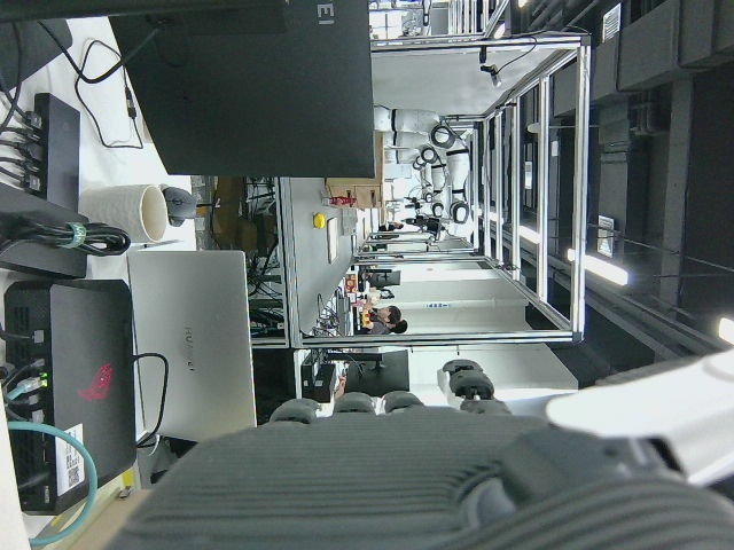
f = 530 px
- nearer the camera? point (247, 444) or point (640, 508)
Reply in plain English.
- When point (247, 444) and point (640, 508) are compared by distance to the camera, the closer is point (640, 508).
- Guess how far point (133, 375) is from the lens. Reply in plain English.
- The estimated depth of point (133, 375) from the camera is 31.5 in.
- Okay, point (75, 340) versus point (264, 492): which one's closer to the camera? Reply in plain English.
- Of point (75, 340) and point (264, 492), the one in front from the camera's view is point (264, 492).
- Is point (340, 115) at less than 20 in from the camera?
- Nope.
